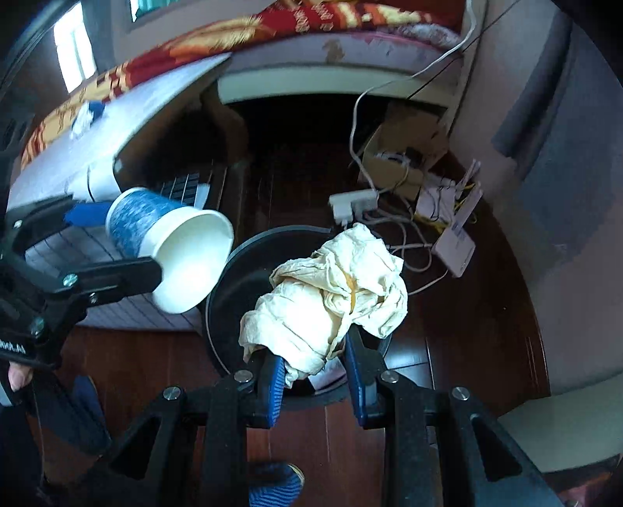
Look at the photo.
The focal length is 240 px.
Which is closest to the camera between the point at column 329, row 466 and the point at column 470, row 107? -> the point at column 329, row 466
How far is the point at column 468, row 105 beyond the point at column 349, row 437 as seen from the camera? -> 15.5 cm
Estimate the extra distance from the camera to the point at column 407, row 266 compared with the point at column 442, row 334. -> 8.7 cm
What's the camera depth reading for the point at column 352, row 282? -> 11.2 cm
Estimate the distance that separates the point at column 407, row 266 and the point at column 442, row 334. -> 19.9 cm
